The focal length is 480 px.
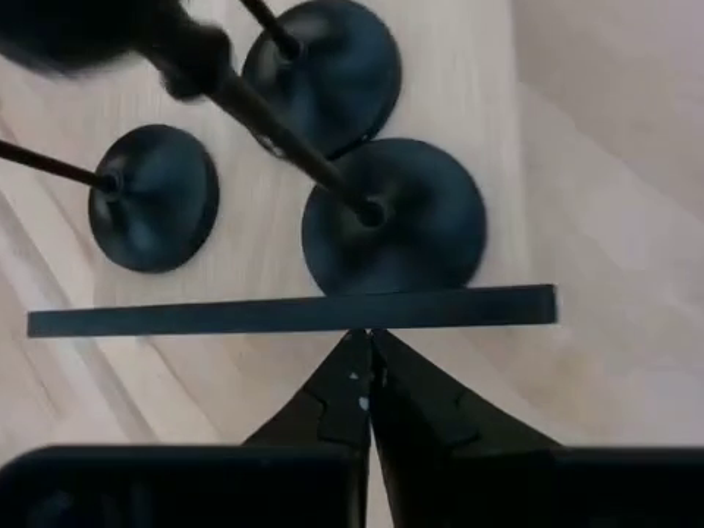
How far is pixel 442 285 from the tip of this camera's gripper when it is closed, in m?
0.06

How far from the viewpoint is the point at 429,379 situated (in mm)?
78

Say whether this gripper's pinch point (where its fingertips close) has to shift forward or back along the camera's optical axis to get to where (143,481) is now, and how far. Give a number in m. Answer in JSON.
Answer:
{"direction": "back", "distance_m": 0.076}

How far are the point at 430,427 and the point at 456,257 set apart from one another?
0.358 feet

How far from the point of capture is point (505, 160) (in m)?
0.17

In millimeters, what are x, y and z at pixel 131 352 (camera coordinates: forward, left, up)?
(387, 187, -75)

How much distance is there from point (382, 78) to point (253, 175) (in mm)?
67

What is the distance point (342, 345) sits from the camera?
9.5 cm

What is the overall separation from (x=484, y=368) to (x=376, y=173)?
0.604 ft

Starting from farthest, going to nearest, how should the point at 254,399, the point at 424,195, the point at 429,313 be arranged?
1. the point at 254,399
2. the point at 424,195
3. the point at 429,313

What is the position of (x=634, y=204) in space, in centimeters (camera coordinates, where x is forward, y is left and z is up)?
(29.3, -16.7, 3.5)

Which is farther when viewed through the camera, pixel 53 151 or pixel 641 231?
pixel 53 151

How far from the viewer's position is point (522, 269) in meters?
0.17

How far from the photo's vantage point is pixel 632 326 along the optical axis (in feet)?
0.94

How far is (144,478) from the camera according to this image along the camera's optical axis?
3.3cm

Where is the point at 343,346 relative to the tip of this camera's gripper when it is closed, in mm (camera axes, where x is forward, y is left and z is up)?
(-16, 4, 3)

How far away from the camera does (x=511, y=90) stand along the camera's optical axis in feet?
0.58

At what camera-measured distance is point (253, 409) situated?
1.145ft

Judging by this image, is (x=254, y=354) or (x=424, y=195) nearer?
(x=424, y=195)

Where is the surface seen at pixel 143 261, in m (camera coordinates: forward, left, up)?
(0.205, 0.093, 0.001)

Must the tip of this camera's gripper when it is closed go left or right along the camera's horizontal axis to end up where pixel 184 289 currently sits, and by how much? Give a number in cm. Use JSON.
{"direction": "left", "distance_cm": 7.8}

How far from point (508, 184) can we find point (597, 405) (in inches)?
7.12

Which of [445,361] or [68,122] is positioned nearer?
[445,361]

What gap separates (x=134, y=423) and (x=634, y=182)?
0.40m

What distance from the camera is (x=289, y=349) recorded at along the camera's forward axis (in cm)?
34.6

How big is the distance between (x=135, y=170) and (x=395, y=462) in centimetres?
17.2

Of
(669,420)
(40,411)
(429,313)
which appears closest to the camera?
(429,313)
